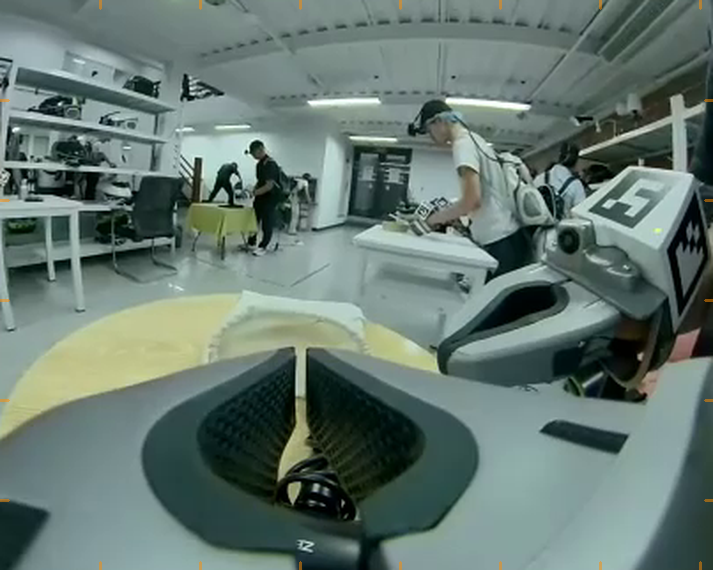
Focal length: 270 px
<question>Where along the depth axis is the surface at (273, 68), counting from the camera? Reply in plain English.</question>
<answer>Seen from the camera, the surface at (273, 68) lies at a depth of 3.17 m.</answer>
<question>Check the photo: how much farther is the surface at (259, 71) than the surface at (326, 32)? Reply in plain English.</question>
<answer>In this image, the surface at (259, 71) is behind the surface at (326, 32) by roughly 0.98 m.</answer>
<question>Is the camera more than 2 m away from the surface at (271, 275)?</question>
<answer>yes</answer>
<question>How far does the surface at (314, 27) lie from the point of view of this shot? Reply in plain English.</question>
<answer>The depth of the surface at (314, 27) is 2.21 m.</answer>
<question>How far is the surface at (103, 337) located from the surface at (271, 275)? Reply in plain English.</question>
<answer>Straight-line distance, the surface at (103, 337) to the surface at (271, 275): 2.74 m.</answer>
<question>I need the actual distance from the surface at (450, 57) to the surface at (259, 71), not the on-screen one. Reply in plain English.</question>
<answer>From the surface at (450, 57) to the surface at (259, 71) it is 3.02 m.</answer>
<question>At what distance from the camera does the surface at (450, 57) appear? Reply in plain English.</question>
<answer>The image puts the surface at (450, 57) at a depth of 2.77 m.</answer>
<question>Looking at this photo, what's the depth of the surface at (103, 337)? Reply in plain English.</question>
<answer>Relative to the camera, the surface at (103, 337) sits at a depth of 0.30 m.</answer>
